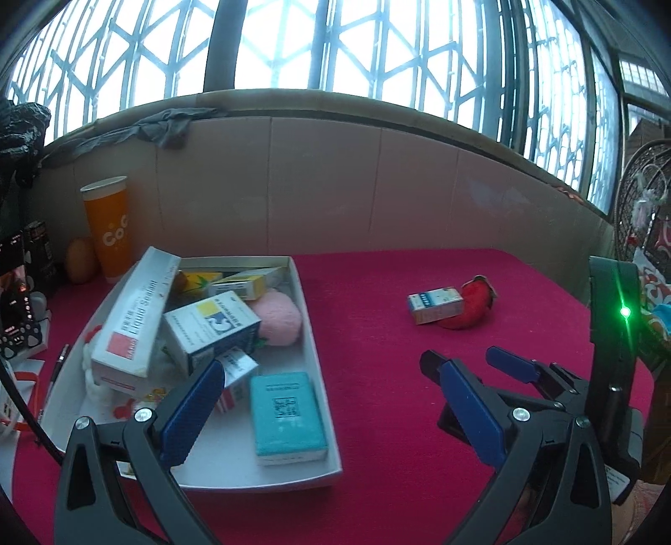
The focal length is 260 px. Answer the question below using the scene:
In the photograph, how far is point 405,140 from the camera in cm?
42.2

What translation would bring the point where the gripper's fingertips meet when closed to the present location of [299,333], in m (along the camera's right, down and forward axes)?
(-0.034, 0.015, 0.129)

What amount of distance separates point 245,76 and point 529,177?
817mm

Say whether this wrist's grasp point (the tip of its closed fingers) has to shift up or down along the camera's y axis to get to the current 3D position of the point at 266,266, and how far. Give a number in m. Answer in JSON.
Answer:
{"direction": "up", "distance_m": 0.062}

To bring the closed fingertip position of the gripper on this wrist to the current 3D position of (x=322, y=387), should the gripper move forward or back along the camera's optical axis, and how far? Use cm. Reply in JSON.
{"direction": "forward", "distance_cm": 5.4}

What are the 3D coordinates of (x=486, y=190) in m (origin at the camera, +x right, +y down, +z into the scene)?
(0.382, -0.235, 0.528)

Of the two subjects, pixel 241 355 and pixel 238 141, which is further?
pixel 238 141

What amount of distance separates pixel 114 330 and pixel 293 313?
0.558 feet

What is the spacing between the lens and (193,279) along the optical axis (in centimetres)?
29.4

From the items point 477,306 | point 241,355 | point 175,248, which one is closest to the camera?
point 241,355

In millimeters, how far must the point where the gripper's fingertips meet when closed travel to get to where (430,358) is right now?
75

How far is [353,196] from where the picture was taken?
0.454 metres

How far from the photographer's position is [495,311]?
0.362 metres

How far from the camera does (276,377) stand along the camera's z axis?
19.9 cm

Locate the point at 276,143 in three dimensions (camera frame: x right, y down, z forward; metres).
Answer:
(-0.090, -0.230, 0.369)

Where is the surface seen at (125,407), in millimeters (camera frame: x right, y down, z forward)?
(-191, 113, 161)

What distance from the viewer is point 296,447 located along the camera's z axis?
149mm

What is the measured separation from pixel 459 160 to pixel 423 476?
1.861 feet

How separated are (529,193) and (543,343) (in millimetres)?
537

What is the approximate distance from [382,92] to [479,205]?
394 millimetres

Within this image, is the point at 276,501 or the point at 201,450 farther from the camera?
the point at 201,450

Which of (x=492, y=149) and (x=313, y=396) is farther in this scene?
(x=492, y=149)

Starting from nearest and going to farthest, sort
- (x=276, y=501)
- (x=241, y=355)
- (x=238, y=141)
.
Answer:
(x=276, y=501) → (x=241, y=355) → (x=238, y=141)

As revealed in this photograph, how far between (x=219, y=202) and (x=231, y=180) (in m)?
0.042

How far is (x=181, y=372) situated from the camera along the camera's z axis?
208 mm

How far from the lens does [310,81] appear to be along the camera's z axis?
1.477 feet

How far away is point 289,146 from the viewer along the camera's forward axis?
0.378 meters
